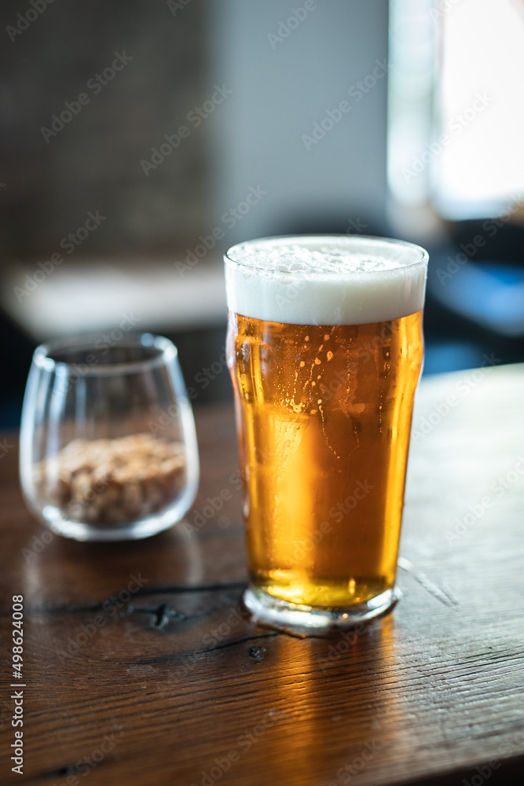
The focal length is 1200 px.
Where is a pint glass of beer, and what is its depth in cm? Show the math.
Position in the image: (323, 420)
Edges: (320, 631), (326, 238)
Size in the image = √((326 − 320)² + (631 − 238)²) = 393 px
Real size ≈ 16.7 cm
Distance from the camera = focal length × real size / size in the image = 1200 × 16.7 / 393 = 51.0 cm
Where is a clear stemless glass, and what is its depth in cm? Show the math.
Position in the image: (108, 437)
Edges: (101, 336), (112, 539)
Size in the image = √((112 − 101)² + (539 − 336)²) = 203 px
Real size ≈ 10.2 cm
Distance from the camera = focal length × real size / size in the image = 1200 × 10.2 / 203 = 60.3 cm
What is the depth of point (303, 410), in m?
0.503
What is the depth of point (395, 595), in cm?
54.9
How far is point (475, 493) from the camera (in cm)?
65.2
